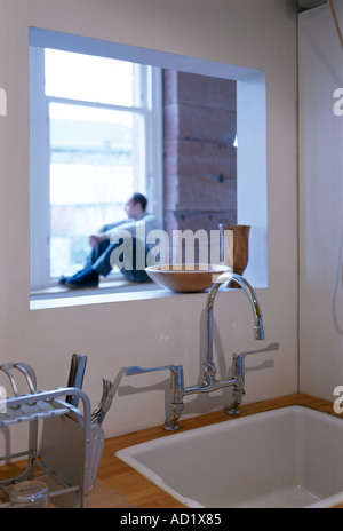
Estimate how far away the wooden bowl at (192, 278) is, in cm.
163.3
